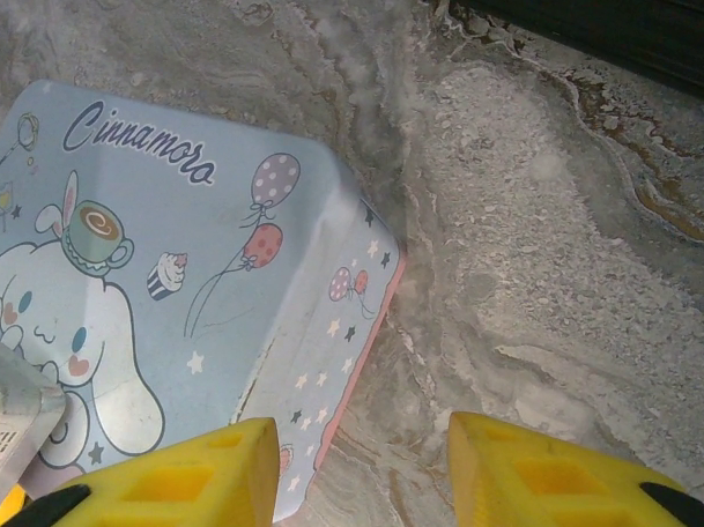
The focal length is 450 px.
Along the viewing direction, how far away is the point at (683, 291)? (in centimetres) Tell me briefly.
Depth: 14.7 centimetres.

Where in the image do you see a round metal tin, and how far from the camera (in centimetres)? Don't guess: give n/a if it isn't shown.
n/a

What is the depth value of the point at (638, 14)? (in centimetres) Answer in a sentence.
The camera is 14.4 centimetres from the point at (638, 14).

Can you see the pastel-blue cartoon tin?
Yes.

